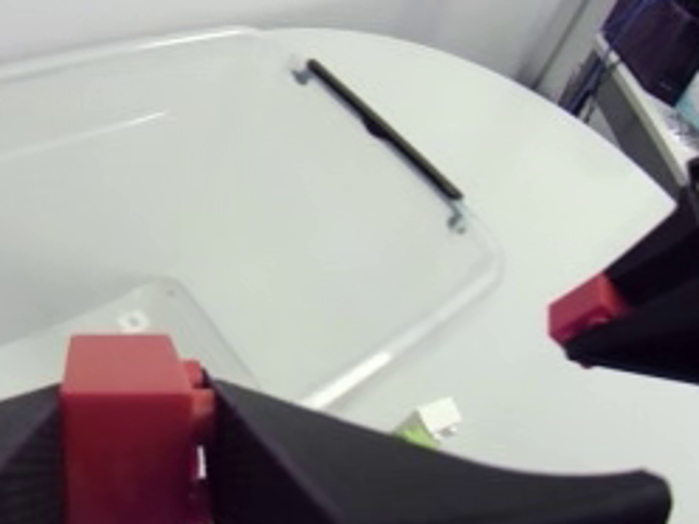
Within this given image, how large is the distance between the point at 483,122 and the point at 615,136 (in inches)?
28.84

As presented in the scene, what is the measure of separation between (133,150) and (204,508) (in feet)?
0.817

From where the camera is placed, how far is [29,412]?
7.3cm

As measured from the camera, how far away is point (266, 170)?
1.165 feet

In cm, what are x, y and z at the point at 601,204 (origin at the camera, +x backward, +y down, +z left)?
(-78.0, -6.7, -33.1)

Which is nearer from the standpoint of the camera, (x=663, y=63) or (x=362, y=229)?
(x=362, y=229)

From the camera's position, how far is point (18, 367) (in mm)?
325

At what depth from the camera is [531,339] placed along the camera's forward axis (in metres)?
0.547

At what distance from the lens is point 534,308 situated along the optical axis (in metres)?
0.575

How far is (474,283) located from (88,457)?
0.196 metres

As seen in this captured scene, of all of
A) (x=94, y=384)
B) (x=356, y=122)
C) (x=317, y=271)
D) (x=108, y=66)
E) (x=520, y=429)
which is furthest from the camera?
(x=520, y=429)

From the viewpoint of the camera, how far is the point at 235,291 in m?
0.421

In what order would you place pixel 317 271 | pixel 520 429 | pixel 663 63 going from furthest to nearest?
pixel 663 63 → pixel 520 429 → pixel 317 271

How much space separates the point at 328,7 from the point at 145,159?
54.8 cm

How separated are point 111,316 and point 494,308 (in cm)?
32.5

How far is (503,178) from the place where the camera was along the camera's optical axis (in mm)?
701

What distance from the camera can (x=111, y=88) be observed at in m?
0.271

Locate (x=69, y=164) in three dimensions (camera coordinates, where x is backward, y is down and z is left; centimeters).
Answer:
(-28.0, -4.7, 13.2)

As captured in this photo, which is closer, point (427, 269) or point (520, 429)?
point (427, 269)

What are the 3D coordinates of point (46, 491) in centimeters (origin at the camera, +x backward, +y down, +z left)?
(-7.2, 3.1, 3.7)

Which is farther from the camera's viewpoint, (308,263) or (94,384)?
(308,263)

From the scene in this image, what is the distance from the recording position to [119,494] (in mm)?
90

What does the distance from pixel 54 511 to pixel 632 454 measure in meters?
0.547
